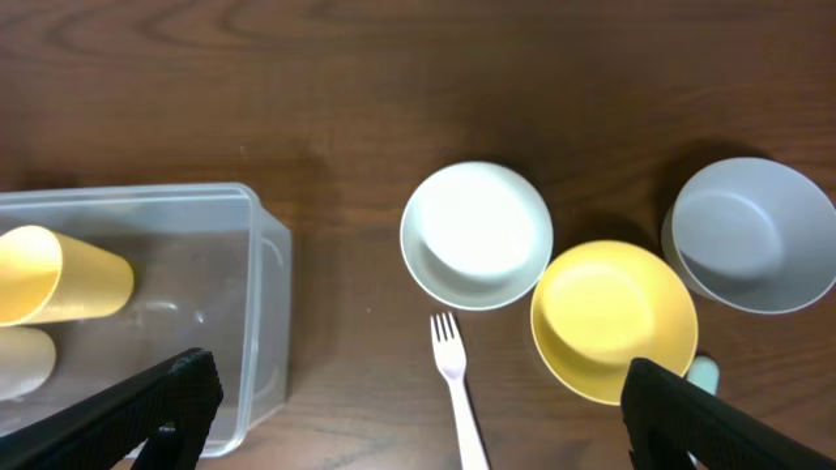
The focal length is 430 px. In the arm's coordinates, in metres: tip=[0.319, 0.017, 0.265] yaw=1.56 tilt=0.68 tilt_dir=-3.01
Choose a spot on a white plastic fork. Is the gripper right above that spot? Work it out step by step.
White plastic fork: pixel (448, 346)
Spot straight below the gripper: (449, 352)
Gap right in the image ≈ 0.000 m
Gap up in the image ≈ 0.005 m
Image right, in the arm's axes = (cos(yaw), sin(yaw)) = (cos(1.56), sin(1.56)) = (0.011, 1.000)
Image up, in the arm's axes = (-sin(yaw), cos(yaw)) = (-1.000, 0.011)
Move = gap right * image right + gap up * image up = 0.000 * (0.011, 1.000) + 0.005 * (-1.000, 0.011) = (-0.005, 0.000) m
New position = tip + move = (0.319, 0.017) + (-0.005, 0.000) = (0.314, 0.017) m
Length of the move = sqrt((-0.005)^2 + 0.000^2) = 0.005 m
Lined up (within 0.02 m)? 0.005 < 0.02, so yes
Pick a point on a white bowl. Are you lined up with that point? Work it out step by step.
White bowl: pixel (477, 239)
Spot straight below the gripper: (449, 352)
Gap right in the image ≈ 0.026 m
Gap up in the image ≈ 0.097 m
Image right, in the arm's axes = (cos(yaw), sin(yaw)) = (cos(1.56), sin(1.56)) = (0.011, 1.000)
Image up, in the arm's axes = (-sin(yaw), cos(yaw)) = (-1.000, 0.011)
Move = gap right * image right + gap up * image up = 0.026 * (0.011, 1.000) + 0.097 * (-1.000, 0.011) = (-0.097, 0.027) m
New position = tip + move = (0.319, 0.017) + (-0.097, 0.027) = (0.222, 0.044) m
Length of the move = sqrt((-0.097)^2 + 0.027^2) = 0.101 m
Lined up (within 0.02 m)? 0.101 >= 0.02, so no
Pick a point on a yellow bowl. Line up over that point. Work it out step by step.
Yellow bowl: pixel (614, 313)
Spot straight below the gripper: (449, 352)
Gap right in the image ≈ 0.139 m
Gap up in the image ≈ 0.032 m
Image right, in the arm's axes = (cos(yaw), sin(yaw)) = (cos(1.56), sin(1.56)) = (0.011, 1.000)
Image up, in the arm's axes = (-sin(yaw), cos(yaw)) = (-1.000, 0.011)
Move = gap right * image right + gap up * image up = 0.139 * (0.011, 1.000) + 0.032 * (-1.000, 0.011) = (-0.030, 0.139) m
New position = tip + move = (0.319, 0.017) + (-0.030, 0.139) = (0.289, 0.156) m
Length of the move = sqrt((-0.030)^2 + 0.139^2) = 0.142 m
Lined up already (within 0.02 m)? 0.142 >= 0.02, so no
